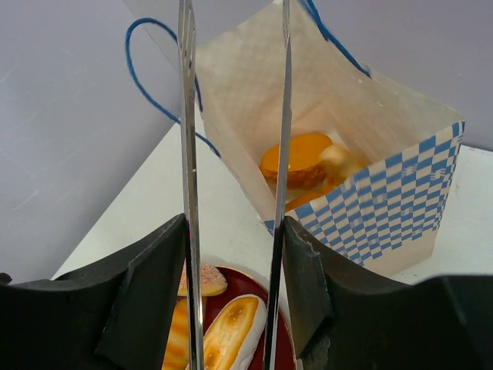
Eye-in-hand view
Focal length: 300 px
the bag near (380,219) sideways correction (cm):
right by 12.6
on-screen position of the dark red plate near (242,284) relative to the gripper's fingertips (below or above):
below
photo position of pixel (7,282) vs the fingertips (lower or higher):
lower
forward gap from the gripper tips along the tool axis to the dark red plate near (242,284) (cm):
10.6
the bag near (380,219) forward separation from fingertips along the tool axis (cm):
6.9
